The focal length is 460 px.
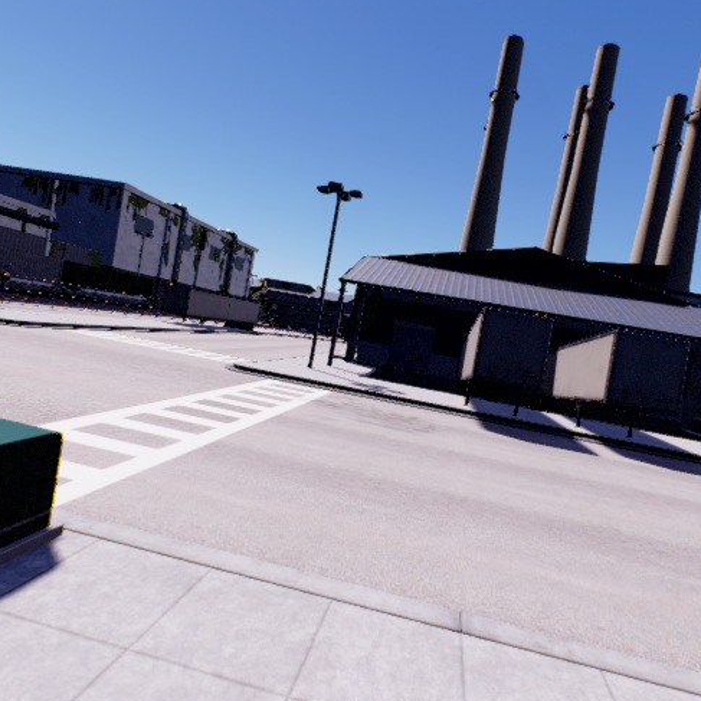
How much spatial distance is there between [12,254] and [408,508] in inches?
1766

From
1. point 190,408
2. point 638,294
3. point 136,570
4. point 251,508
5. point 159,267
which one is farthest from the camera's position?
point 159,267

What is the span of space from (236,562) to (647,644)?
460 cm

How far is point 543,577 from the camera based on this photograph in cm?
608

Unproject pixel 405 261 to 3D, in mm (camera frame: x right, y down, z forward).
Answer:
(4127, -6515, 33622)

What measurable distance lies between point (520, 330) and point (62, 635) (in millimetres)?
16393

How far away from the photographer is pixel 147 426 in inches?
405

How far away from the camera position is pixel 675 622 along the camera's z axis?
5426mm

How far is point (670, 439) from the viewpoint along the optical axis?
21.1 metres

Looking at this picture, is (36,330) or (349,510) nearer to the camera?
(349,510)

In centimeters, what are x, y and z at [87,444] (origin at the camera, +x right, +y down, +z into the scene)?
(-469, 169, 861)

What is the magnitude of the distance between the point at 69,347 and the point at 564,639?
69.1ft

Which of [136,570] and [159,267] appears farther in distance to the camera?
[159,267]

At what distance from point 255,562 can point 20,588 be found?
1.97 metres

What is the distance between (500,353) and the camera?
17275 millimetres

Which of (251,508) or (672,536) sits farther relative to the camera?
(672,536)

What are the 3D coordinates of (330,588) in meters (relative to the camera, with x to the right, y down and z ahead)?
(-0.18, 2.38, 4.63)

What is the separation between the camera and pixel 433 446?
41.9 ft

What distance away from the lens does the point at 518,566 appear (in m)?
6.32

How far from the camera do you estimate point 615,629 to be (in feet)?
16.7

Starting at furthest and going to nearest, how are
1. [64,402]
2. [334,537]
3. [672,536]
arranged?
[64,402] → [672,536] → [334,537]

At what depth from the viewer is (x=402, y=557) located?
6079 mm

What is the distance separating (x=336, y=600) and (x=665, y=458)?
1793 centimetres
